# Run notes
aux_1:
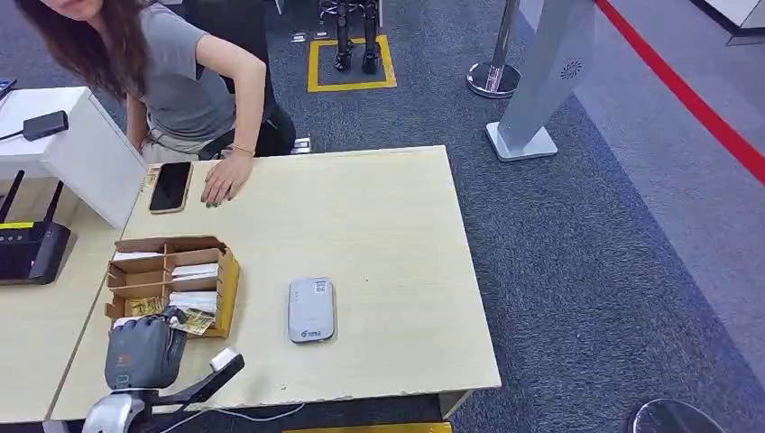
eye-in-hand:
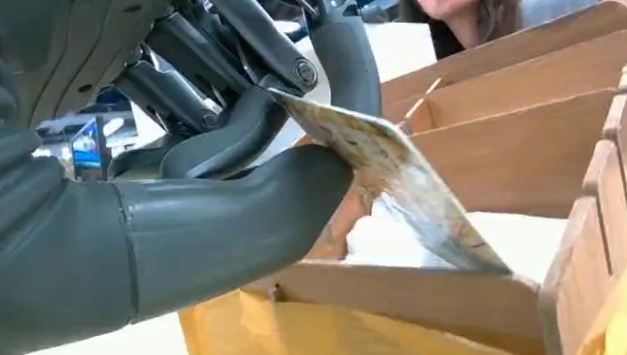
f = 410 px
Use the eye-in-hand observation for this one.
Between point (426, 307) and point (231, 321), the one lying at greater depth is point (231, 321).
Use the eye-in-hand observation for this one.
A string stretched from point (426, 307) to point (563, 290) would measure 0.034 m.
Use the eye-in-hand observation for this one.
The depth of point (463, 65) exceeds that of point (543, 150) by 0.073 m.
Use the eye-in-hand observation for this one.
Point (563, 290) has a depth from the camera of 0.077 m.
